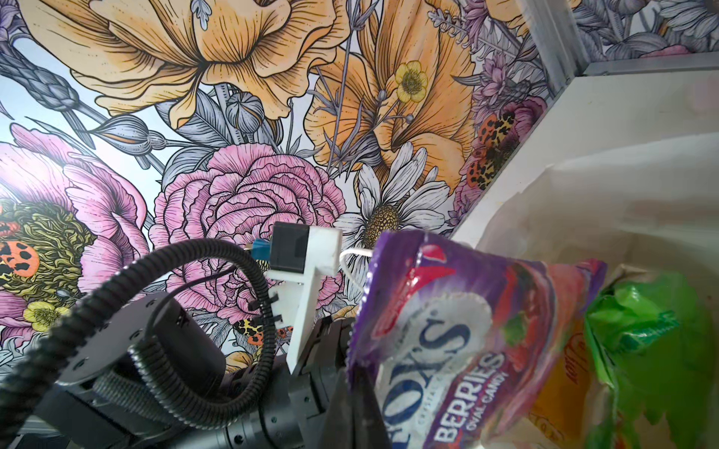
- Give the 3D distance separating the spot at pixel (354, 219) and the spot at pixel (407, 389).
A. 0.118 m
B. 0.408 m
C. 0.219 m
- B.
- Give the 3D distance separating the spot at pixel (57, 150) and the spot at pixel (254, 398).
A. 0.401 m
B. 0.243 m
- A.
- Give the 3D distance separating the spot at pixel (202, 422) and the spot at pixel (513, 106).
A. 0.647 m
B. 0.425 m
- A.
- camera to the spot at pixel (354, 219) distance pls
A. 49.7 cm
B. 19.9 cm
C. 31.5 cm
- A.
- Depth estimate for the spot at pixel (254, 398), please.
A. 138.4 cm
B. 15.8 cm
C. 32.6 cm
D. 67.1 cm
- B.
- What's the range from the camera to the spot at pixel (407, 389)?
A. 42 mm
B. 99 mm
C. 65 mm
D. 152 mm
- B.
